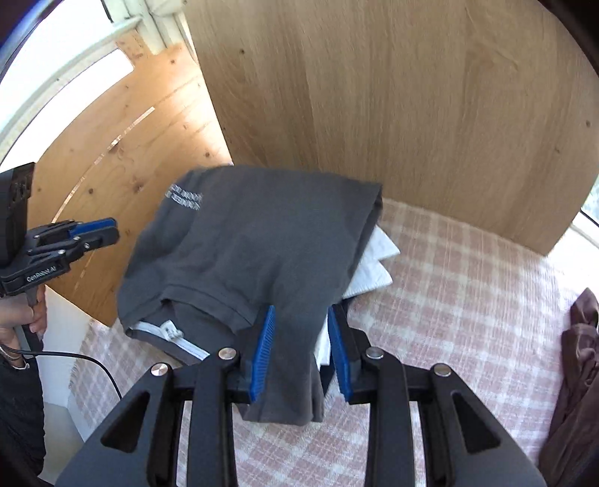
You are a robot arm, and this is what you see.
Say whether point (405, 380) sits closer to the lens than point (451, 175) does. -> yes
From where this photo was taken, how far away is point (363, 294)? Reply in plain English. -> It's 25.8 cm away.
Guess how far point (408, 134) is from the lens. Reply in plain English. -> Point (408, 134) sits about 24.1 cm away.
